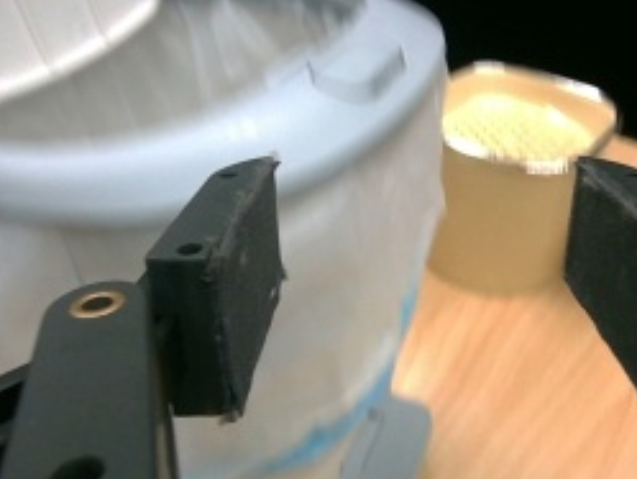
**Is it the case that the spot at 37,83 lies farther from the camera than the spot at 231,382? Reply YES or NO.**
YES

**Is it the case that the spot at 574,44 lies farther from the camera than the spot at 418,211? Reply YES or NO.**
YES

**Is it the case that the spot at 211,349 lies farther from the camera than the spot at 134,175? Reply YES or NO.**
NO

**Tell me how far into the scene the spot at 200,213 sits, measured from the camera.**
8.5 centimeters

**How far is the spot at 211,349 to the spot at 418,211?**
14.1 centimeters

